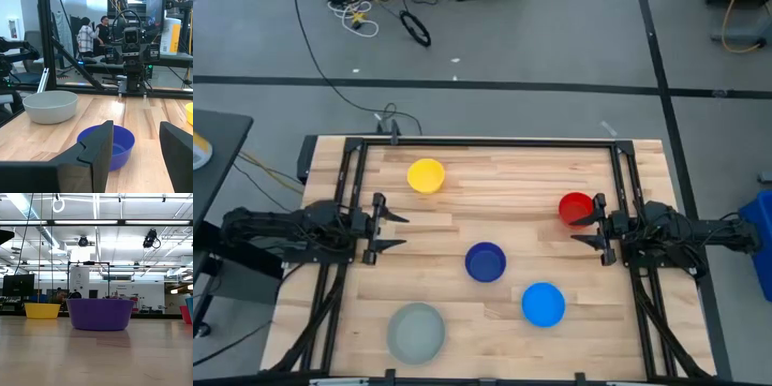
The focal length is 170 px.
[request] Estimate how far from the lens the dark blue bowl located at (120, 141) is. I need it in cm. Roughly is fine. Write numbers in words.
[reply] Forty centimetres.
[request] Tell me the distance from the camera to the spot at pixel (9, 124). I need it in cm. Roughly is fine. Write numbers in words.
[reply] Fifty-four centimetres.
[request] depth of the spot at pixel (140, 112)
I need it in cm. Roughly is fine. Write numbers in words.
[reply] Sixty centimetres.
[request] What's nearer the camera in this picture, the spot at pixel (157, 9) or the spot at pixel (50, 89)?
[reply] The spot at pixel (50, 89).
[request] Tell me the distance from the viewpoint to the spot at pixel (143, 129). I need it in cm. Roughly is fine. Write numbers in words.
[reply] Forty-eight centimetres.
